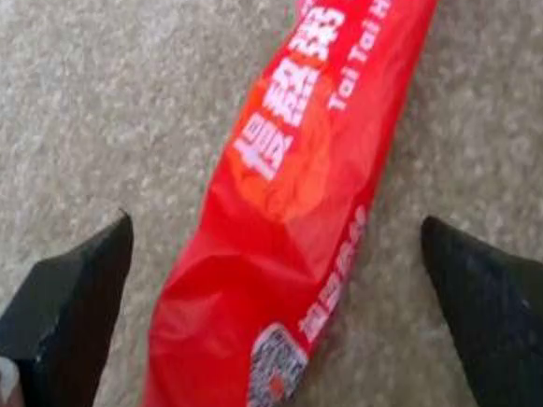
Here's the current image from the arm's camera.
distance camera to the red snack wrapper at column 314, row 181 ... 127 mm
larger camera distance pixel column 440, row 223 or pixel column 516, row 76 ... pixel column 516, row 76
pixel column 218, row 76 z distance from camera ... 222 mm
depth to pixel column 284, row 61 ... 143 mm
pixel column 164, row 143 z distance from camera ... 213 mm
estimated depth of pixel column 521, row 281 ... 101 mm
